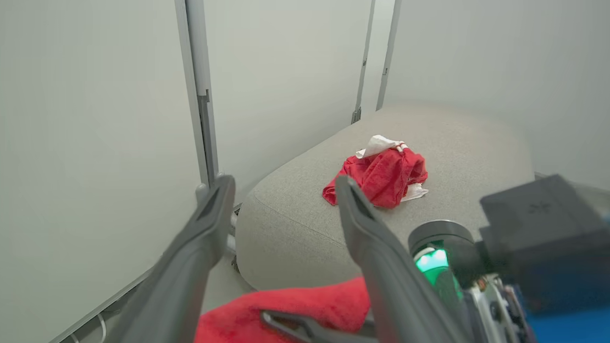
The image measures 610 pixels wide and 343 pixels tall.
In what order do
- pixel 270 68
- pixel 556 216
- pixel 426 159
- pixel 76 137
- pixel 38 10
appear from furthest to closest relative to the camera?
pixel 270 68 → pixel 426 159 → pixel 76 137 → pixel 38 10 → pixel 556 216

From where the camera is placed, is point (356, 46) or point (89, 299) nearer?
point (89, 299)

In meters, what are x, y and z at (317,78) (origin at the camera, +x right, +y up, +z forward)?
(0.056, 0.405, 1.156)

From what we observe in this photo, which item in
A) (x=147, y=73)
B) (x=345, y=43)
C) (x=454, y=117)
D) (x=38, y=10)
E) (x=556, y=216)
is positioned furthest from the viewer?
(x=345, y=43)

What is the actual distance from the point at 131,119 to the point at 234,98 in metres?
0.303

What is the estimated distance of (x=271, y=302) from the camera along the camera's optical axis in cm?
14.6

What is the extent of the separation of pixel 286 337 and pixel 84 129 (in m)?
0.547

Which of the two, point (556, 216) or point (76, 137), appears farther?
point (76, 137)

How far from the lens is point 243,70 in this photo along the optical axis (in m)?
0.771

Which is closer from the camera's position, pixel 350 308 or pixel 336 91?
pixel 350 308

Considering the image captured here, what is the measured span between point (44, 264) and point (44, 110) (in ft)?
0.960

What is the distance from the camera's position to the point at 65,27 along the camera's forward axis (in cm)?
40.1

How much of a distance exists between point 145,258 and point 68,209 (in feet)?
0.801

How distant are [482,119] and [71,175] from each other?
123.0cm

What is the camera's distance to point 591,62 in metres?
0.990

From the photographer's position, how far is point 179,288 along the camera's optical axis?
63 millimetres

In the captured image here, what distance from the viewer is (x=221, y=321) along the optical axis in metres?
0.148

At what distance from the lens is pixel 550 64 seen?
1.059 m

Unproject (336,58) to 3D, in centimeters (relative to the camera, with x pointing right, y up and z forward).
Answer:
(14.4, 52.7, 123.9)

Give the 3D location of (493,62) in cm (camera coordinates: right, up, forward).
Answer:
(82.0, 47.6, 116.5)

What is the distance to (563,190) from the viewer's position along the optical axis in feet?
0.263

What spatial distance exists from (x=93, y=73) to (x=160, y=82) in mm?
133

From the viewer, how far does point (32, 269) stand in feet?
1.505
